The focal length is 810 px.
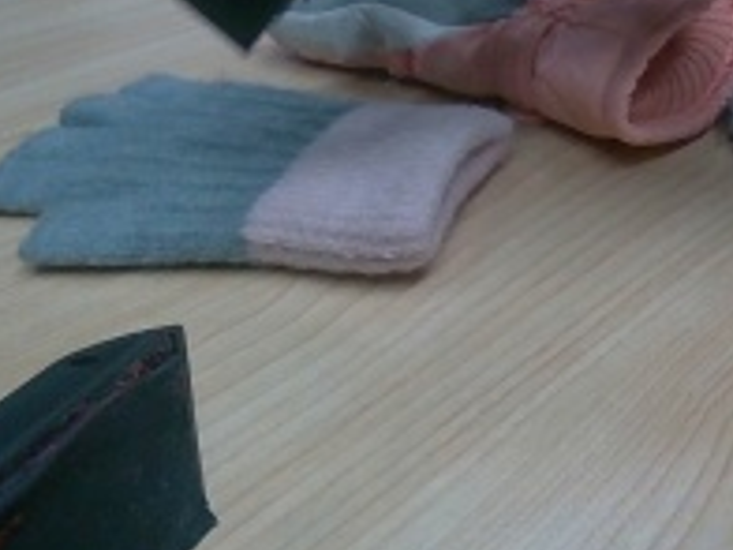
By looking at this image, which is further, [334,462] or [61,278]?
[61,278]

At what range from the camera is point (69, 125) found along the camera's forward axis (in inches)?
12.08

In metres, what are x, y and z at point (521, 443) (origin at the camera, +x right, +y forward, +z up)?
(0.033, 0.166, -0.035)

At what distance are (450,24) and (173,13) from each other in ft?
0.604

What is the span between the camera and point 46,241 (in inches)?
9.63

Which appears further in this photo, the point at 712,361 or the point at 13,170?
the point at 13,170

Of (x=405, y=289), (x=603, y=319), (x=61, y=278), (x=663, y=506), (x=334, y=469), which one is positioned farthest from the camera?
(x=61, y=278)

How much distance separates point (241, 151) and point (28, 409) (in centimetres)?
19.5

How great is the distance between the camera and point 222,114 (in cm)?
29.1

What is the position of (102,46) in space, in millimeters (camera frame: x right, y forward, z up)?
(-114, 394, 100)

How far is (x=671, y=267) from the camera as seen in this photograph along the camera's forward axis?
20.8 centimetres

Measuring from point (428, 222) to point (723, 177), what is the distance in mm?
99

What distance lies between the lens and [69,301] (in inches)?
9.13

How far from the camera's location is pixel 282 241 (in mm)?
228

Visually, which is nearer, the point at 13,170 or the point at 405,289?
the point at 405,289

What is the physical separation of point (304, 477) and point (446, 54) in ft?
0.575

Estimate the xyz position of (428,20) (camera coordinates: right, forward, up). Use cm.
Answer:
(2.3, 29.7, 9.1)

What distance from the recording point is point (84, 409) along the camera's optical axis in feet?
0.260

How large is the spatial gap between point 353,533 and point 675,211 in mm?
138

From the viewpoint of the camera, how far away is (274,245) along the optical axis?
228 mm

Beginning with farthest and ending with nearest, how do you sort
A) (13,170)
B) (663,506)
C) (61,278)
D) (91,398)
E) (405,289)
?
(13,170) > (61,278) > (405,289) > (663,506) > (91,398)

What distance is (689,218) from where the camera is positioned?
225mm

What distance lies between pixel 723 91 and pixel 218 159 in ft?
0.543
